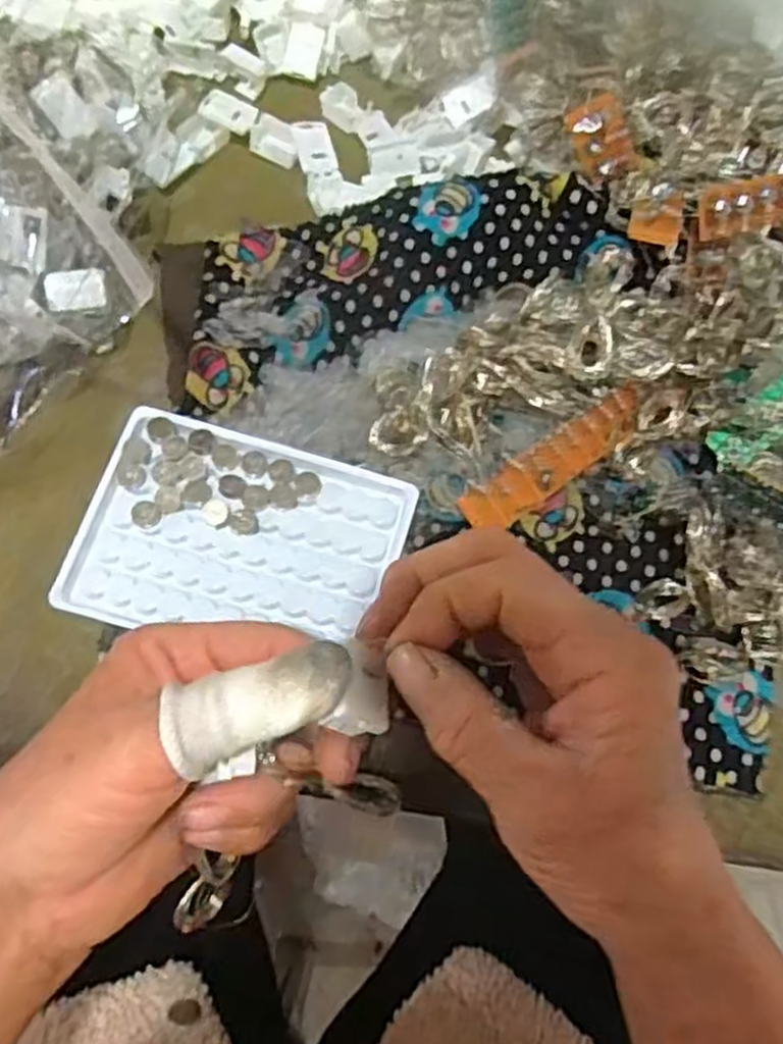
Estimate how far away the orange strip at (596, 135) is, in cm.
36.9
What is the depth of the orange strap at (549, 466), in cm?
35.4
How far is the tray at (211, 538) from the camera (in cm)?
33.7
